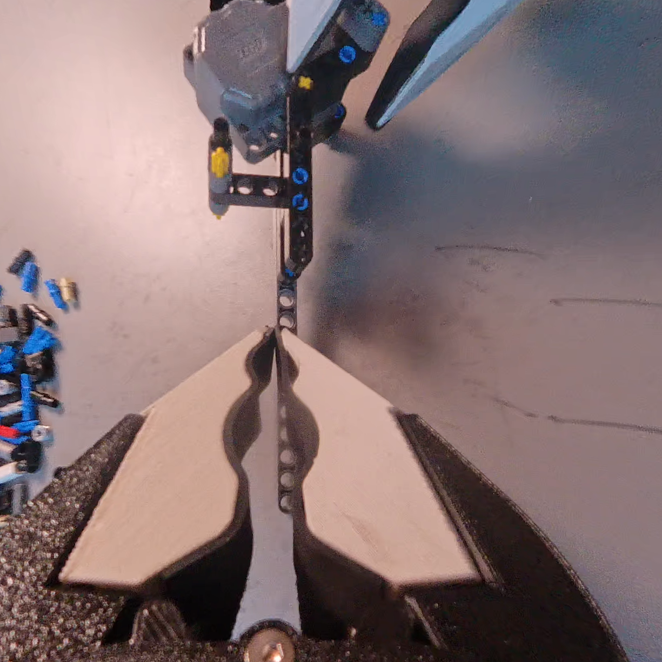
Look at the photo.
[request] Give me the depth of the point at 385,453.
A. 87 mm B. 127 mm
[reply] A. 87 mm
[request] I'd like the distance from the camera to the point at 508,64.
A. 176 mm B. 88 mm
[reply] A. 176 mm
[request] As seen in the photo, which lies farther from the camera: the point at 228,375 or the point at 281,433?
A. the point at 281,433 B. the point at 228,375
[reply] A. the point at 281,433
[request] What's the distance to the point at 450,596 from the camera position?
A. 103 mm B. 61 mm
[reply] B. 61 mm
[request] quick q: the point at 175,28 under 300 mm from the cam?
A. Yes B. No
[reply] A. Yes
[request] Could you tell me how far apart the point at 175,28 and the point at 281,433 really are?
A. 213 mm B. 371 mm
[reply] A. 213 mm
